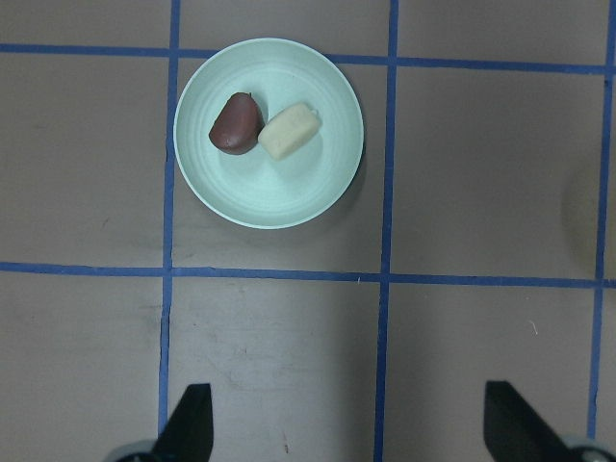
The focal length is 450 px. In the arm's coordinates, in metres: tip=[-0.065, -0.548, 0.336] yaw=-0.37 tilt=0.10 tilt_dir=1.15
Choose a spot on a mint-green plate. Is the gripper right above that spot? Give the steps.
Mint-green plate: pixel (260, 192)
Going straight down, the gripper lands at: (320, 282)
Offset right in the picture: about -0.065 m
Offset up in the picture: about 0.100 m
Picture right, in the arm's axes = (cos(yaw), sin(yaw)) = (cos(-0.37), sin(-0.37)) = (0.932, -0.362)
Picture up, in the arm's axes = (-sin(yaw), cos(yaw)) = (0.362, 0.932)
Move = offset right * picture right + offset up * picture up = -0.065 * (0.932, -0.362) + 0.100 * (0.362, 0.932) = (-0.024, 0.117) m
Goal = tip + move = (-0.065, -0.548) + (-0.024, 0.117) = (-0.089, -0.431) m
Length of the move = sqrt((-0.024)^2 + 0.117^2) = 0.119 m
Lined up (within 0.02 m)? 0.119 >= 0.02, so no
